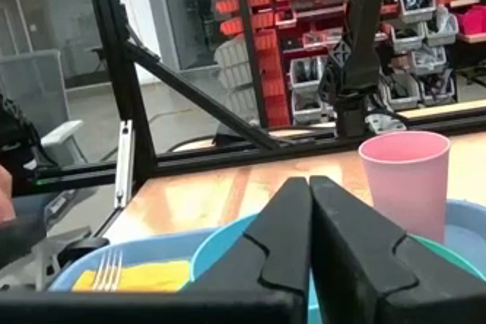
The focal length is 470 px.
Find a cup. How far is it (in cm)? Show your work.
Position in the image: (418, 210)
Edge pixels: (367, 183), (447, 188)
Apparent span = sqrt((447 - 367)^2 + (188 - 183)^2) = 80 px
True span ≈ 6.9 cm
Distance from the camera = focal length * true span / apparent span = 470 * 6.9 / 80 = 40.5 cm
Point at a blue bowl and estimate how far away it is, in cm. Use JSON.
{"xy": [216, 240], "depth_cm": 38.6}
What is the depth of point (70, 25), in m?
4.786
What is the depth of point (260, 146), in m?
0.807
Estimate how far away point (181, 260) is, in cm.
51.6
